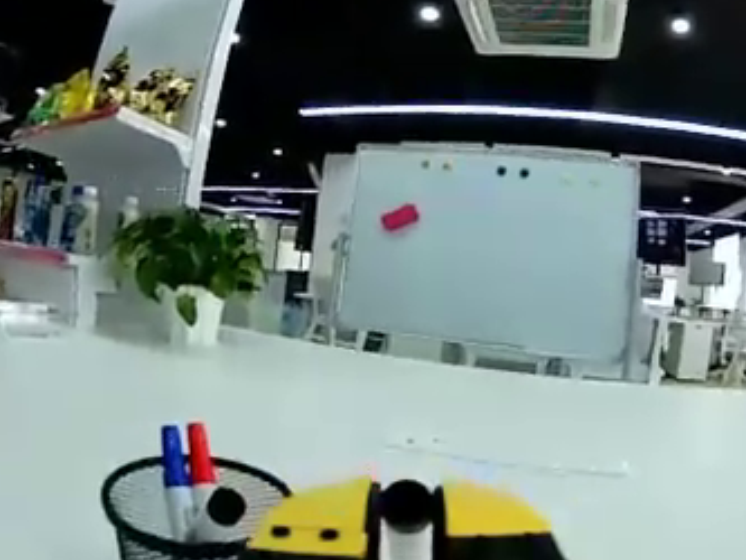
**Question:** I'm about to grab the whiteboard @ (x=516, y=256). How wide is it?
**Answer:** 23.0 inches

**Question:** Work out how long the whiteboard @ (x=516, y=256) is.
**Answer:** 34.5 inches

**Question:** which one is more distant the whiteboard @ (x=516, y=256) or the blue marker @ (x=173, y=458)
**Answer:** the whiteboard

